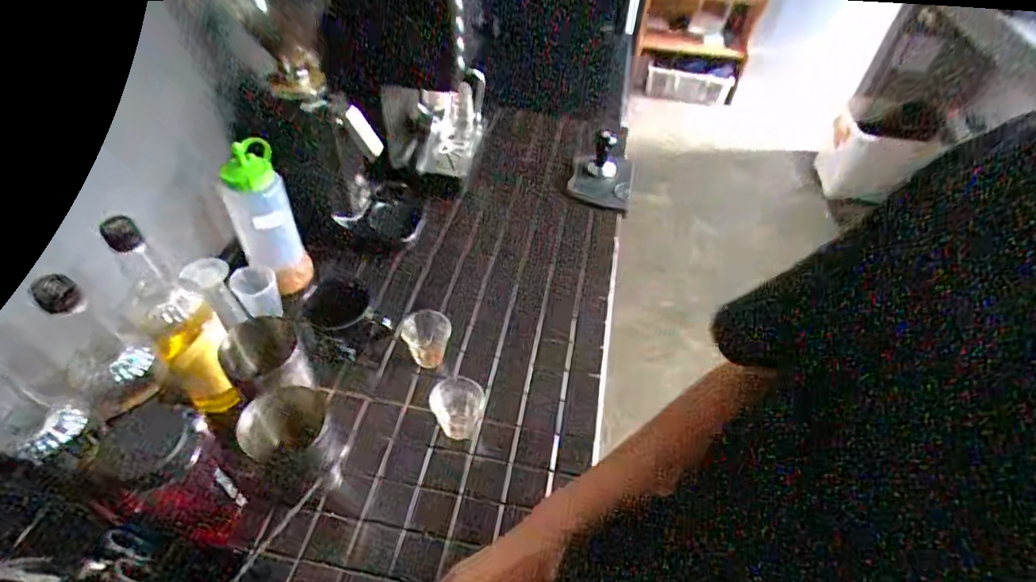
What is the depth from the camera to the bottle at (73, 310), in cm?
50.4
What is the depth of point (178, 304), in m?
0.544
